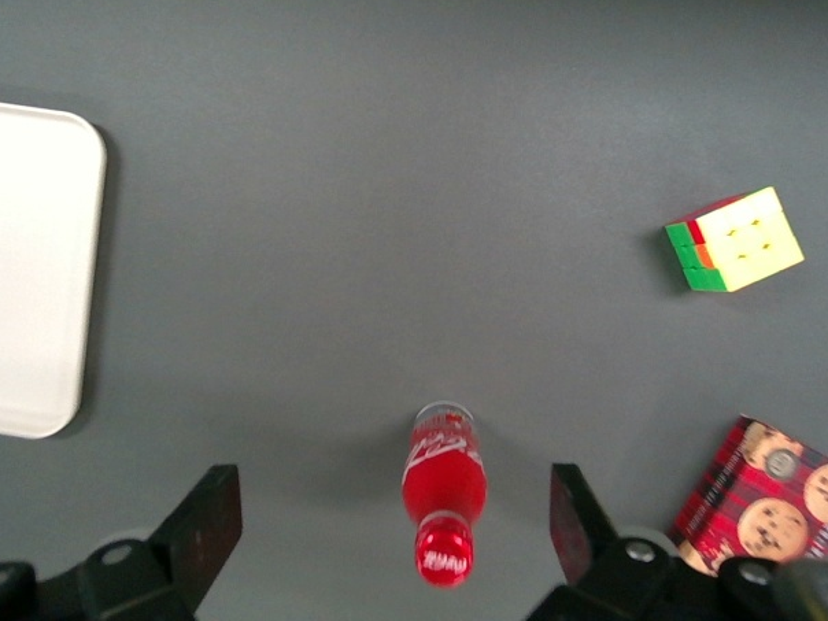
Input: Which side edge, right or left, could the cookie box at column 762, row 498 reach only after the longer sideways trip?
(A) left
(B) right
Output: A
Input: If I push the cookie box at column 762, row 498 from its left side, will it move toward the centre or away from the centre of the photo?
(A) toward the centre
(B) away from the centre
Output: B
